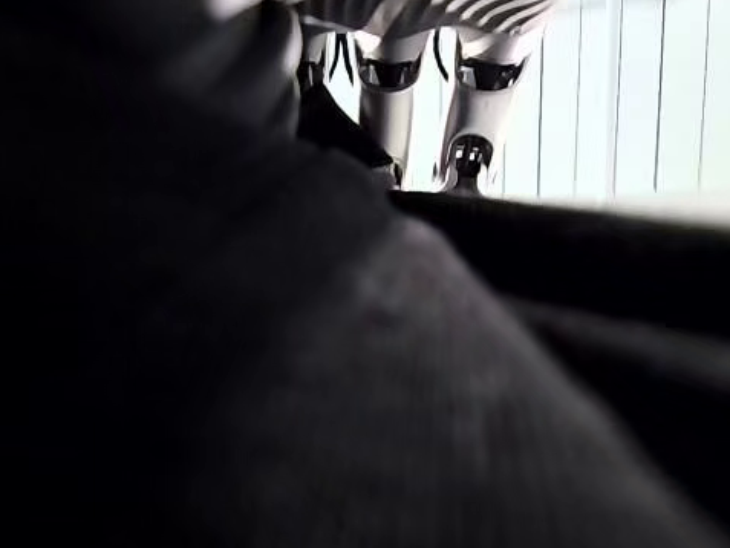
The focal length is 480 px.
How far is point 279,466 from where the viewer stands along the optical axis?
32 mm

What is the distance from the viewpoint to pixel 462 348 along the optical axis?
0.133 feet

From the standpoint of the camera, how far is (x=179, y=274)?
1.85 inches

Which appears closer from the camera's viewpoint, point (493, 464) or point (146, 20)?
point (493, 464)

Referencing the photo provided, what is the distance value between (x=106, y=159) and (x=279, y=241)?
0.087ft

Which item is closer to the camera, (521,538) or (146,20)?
(521,538)

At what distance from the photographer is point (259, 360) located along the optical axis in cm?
3.8

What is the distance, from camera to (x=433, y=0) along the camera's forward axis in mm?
126

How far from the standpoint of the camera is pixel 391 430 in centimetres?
3.4

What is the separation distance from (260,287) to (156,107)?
0.034 meters

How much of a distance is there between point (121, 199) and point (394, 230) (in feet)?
0.106

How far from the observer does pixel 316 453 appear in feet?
0.107

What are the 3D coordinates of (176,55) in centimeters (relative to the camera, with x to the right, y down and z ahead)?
(-2.3, -2.6, 6.0)

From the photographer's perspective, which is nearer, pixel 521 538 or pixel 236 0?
pixel 521 538

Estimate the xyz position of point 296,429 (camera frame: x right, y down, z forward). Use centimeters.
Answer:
(-0.5, 1.1, 3.4)

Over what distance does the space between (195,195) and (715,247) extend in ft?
0.180

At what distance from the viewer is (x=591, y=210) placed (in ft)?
0.150

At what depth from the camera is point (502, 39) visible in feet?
0.461

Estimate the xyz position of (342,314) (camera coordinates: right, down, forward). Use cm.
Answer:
(-0.2, 0.4, 4.2)

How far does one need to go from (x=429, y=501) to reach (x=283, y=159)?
49mm
